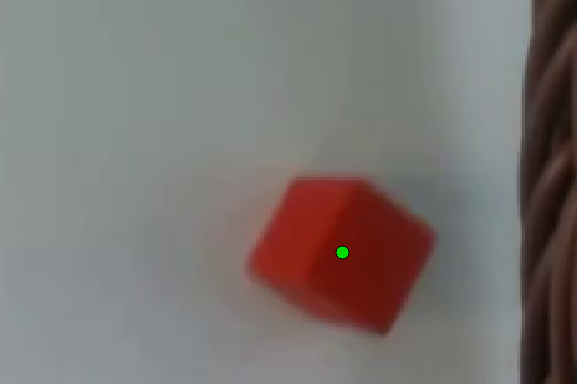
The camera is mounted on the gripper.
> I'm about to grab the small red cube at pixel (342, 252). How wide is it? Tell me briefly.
The small red cube at pixel (342, 252) measures 4.3 centimetres across.
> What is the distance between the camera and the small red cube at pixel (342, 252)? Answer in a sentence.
The picture puts the small red cube at pixel (342, 252) at a depth of 30.4 centimetres.
